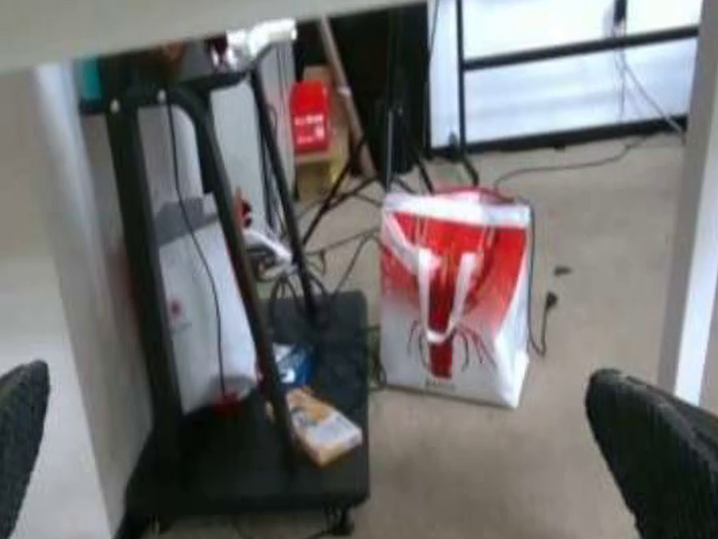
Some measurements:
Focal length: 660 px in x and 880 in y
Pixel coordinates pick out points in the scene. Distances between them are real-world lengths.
Give me the direct distance from the spot at column 310, row 97 to the spot at column 334, row 135.
15 cm
Give me the direct distance from the spot at column 510, row 14 to the spot at column 579, row 20.
26 cm
Give me the direct distance from the spot at column 83, row 453 to the spot at column 422, row 361.
68 cm
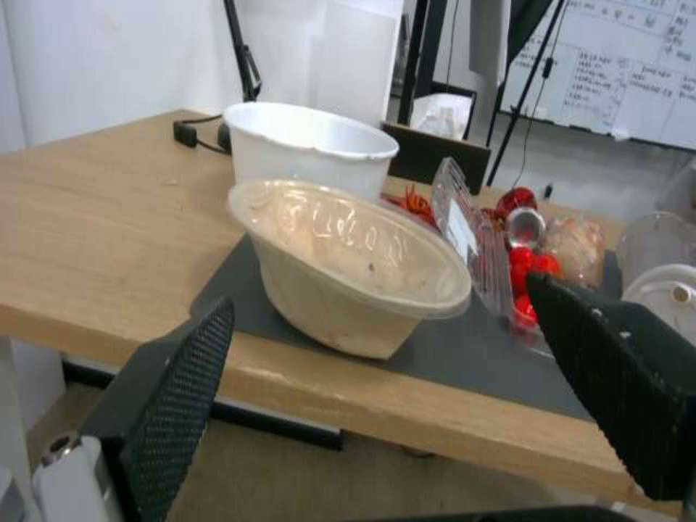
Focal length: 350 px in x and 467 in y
Give me the direct distance from the spot at column 433, row 251 to the spot at column 662, row 159.
327 cm
Give me the direct distance from the spot at column 314, row 235 to the spot at column 185, row 196.
21 cm
Give me the direct distance from the spot at column 591, row 161 to the spot at column 264, row 239.
313 cm
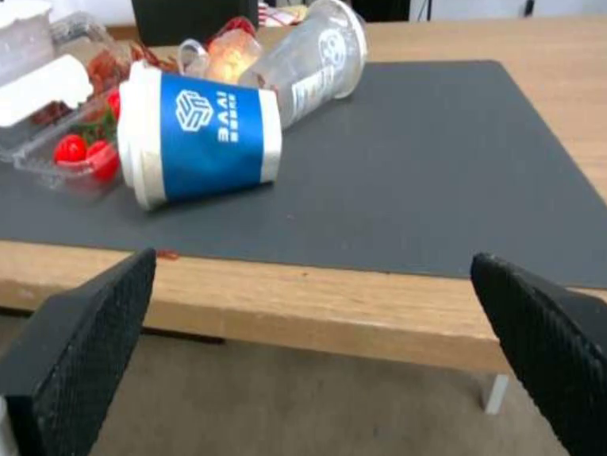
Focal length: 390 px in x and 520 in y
Give me the direct distance from the spot at column 430, row 121 to the spot at column 154, row 383.
98 cm
Give me the direct distance from the spot at column 397, row 31 to the spot at column 512, row 229.
50 cm
Give me the direct distance from the spot at column 25, row 235 to the spot at column 263, row 384.
85 cm
